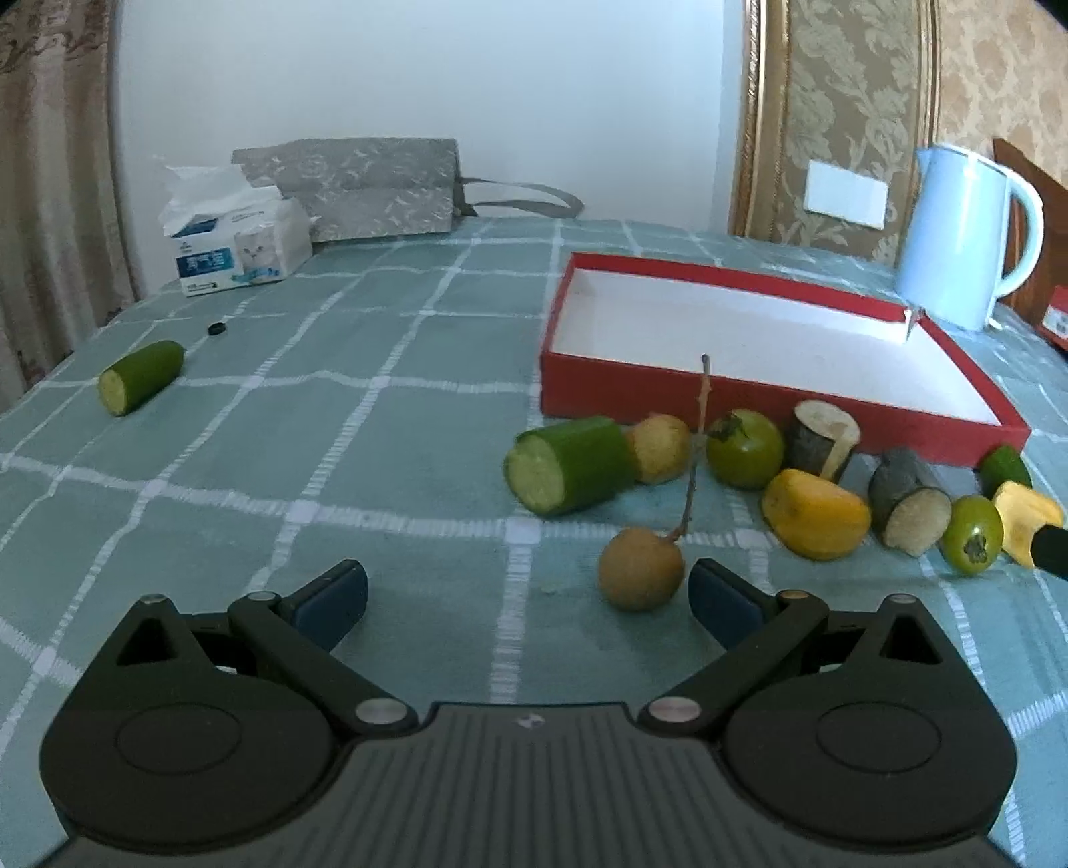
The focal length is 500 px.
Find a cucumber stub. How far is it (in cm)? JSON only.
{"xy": [561, 468], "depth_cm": 17.3}
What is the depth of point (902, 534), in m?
0.165
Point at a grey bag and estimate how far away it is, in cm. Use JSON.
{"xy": [361, 188], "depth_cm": 50.9}
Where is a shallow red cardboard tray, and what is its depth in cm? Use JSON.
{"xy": [632, 326], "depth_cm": 33.4}
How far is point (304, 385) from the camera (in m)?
0.271
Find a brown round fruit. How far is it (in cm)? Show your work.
Location: (639, 567)
Endpoints: (619, 608), (659, 536)
Size in the image = √((659 − 619)² + (608 − 536)²) = 82 px
True size ≈ 2.6 cm
Distance from the camera = focal length × true size ÷ size in the image = 500 × 2.6 ÷ 82 = 15.9 cm
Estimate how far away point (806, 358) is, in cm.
31.1
